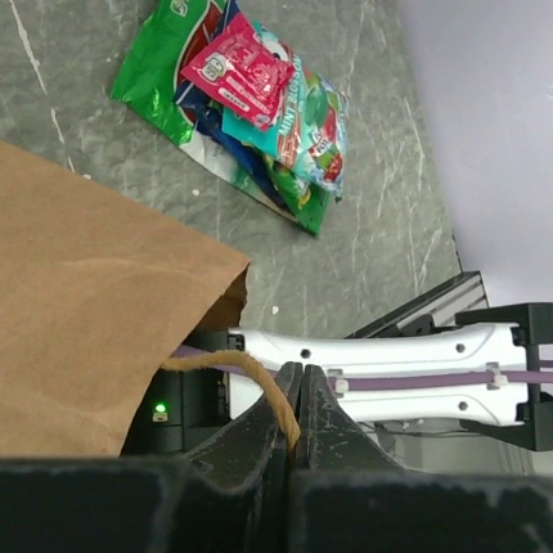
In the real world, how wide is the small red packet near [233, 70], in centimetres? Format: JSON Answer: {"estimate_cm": 8.6}
